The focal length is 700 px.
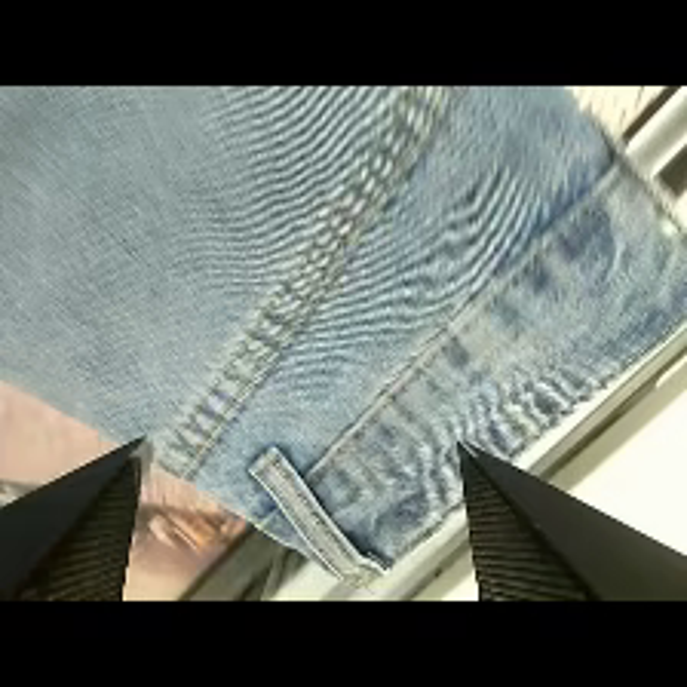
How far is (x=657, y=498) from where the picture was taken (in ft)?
0.963

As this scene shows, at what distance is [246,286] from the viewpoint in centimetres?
29.1

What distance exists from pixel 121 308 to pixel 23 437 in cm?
8.5

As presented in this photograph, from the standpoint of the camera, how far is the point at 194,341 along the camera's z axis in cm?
30.2

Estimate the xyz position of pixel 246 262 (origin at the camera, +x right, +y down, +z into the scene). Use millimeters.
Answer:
(-21, -49, 288)

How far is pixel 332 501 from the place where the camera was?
1.037 feet

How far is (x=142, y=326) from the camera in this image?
30.4 centimetres

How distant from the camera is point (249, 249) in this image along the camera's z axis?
28.6cm

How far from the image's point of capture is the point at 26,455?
0.336 m

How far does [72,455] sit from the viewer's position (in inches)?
13.08

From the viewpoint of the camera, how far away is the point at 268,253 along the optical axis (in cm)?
28.5

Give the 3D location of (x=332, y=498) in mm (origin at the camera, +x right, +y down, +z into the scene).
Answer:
(15, 52, 315)

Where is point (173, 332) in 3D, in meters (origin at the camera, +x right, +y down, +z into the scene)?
(-0.054, -0.021, 0.302)
